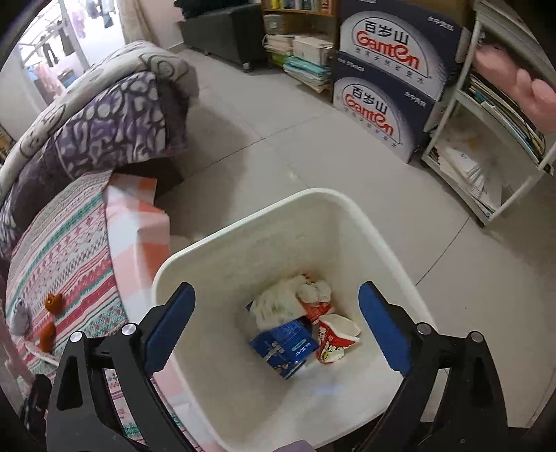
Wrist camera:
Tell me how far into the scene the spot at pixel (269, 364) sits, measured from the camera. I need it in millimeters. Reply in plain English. Looking through the camera, the spot at pixel (269, 364) is about 340 millimeters away.
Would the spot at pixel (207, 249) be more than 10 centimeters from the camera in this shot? yes
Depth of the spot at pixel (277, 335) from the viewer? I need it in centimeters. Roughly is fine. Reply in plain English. The distance between the lens and the spot at pixel (277, 335) is 35 centimeters.
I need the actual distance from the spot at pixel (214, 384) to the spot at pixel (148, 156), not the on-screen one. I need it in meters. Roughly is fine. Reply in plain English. distance from the spot at pixel (214, 384) to the spot at pixel (148, 156) is roughly 0.40 meters
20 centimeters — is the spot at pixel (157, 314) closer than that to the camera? yes
